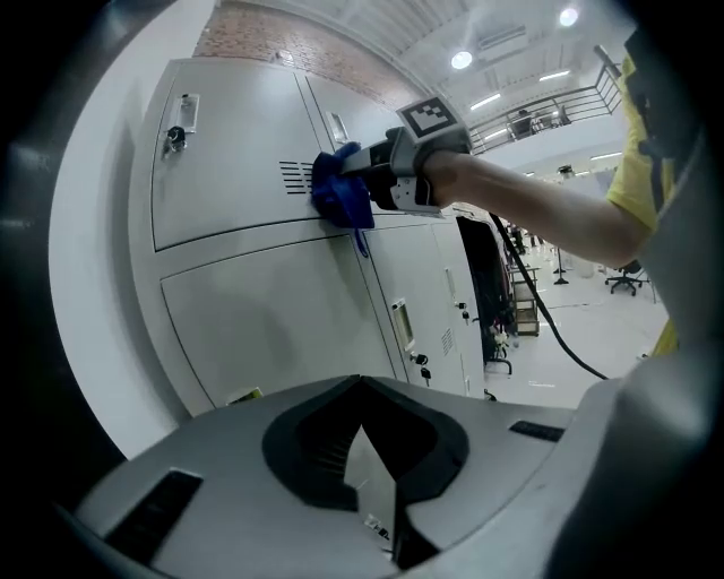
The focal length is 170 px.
[request] Hey, which is nearer the camera, the surface at <399, 228> or the surface at <290, 278>? Return JSON.
[reply] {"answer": "surface at <290, 278>"}
[request] In three-dimensional space, how far apart are the surface at <382, 376> and the surface at <509, 327>? Report lengths in mm. Return JSON.
[reply] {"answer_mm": 2153}
[request] Quick one: depth of the surface at <509, 327>? Report lengths in mm. Return JSON.
[reply] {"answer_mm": 1604}
[request] Guess how far the surface at <215, 245> is from the lens. Report lengths in mm. Return JSON.
[reply] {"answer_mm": 155}
